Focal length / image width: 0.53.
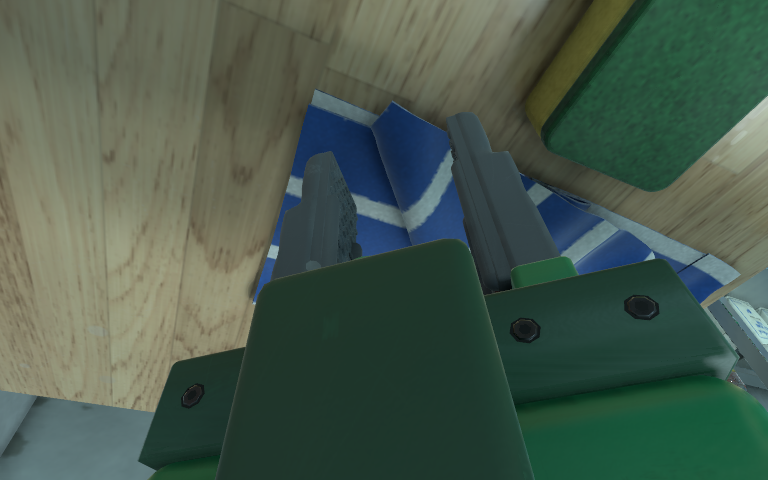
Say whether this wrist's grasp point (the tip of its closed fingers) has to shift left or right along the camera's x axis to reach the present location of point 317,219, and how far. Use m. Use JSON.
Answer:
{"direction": "left", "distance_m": 0.025}

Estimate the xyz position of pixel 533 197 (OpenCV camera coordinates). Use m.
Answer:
(0.075, -0.021, 0.209)

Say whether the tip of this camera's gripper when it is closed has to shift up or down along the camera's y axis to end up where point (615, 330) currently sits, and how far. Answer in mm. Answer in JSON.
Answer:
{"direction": "down", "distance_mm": 42}

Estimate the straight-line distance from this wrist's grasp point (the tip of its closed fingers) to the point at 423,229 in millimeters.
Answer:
62

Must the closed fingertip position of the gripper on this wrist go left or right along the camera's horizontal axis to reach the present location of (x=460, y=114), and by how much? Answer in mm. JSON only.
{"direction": "right", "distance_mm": 21}

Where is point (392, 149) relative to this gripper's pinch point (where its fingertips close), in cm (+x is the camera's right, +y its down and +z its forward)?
(-0.1, -1.0, 2.0)

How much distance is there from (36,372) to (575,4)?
0.432 metres

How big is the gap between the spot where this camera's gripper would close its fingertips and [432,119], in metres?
0.044

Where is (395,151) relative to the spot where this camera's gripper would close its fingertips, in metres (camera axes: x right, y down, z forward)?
(0.000, -0.010, 0.021)

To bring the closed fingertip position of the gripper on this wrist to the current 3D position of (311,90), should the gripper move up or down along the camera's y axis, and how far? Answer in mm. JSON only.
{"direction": "up", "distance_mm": 36}

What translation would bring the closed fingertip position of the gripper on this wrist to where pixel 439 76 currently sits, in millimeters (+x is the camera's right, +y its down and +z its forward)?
(18, -40, 17)

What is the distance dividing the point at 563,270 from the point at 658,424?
3.5 centimetres

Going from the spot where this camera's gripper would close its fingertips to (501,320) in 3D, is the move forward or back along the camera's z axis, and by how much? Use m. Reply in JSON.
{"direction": "back", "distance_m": 0.086}

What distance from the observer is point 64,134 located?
0.188 metres

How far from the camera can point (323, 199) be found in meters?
0.129

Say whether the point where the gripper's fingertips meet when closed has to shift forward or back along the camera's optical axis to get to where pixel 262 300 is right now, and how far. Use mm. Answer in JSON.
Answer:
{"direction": "back", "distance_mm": 98}

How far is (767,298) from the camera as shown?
1.440 m

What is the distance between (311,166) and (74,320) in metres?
0.245

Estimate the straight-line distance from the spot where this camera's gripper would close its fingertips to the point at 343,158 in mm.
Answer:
49

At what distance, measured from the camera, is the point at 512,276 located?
0.284ft
